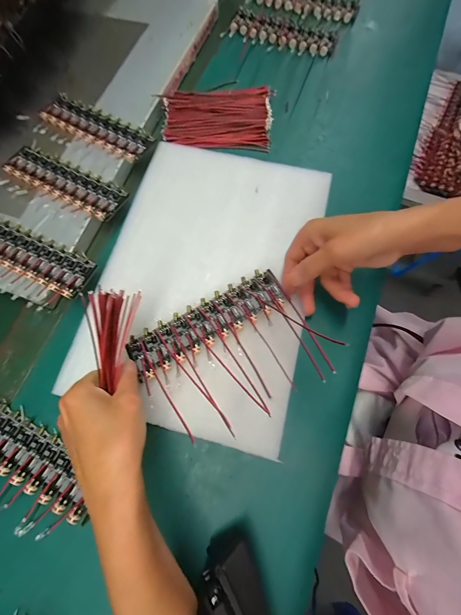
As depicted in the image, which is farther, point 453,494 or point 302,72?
point 302,72

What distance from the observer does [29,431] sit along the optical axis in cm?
26.2

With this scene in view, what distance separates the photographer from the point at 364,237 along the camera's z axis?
8.66 inches

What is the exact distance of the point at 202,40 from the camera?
0.418m

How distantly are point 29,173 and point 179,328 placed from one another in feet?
0.874

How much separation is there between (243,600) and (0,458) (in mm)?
234

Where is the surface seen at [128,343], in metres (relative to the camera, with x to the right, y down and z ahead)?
(-0.099, 0.035, 0.270)

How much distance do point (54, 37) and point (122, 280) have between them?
434 millimetres

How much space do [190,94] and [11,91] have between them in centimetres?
26.1

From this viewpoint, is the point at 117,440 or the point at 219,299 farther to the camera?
the point at 219,299

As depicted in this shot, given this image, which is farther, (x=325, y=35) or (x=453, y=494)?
(x=325, y=35)

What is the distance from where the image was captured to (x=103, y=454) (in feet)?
0.580

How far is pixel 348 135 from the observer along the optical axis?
0.373 m

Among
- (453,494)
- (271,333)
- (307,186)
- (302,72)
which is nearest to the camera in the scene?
(453,494)

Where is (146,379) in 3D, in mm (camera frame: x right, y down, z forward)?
(-79, 67, 261)

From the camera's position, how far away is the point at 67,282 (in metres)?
0.282

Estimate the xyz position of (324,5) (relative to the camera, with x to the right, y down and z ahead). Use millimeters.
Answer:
(148, -473, 438)

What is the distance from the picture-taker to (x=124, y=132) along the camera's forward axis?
345mm

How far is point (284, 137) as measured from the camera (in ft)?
1.195

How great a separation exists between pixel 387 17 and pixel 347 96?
6.77 inches

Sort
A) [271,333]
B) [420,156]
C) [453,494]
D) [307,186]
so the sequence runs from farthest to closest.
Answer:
1. [420,156]
2. [307,186]
3. [271,333]
4. [453,494]

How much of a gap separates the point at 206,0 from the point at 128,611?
0.692 m

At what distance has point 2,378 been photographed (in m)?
0.283
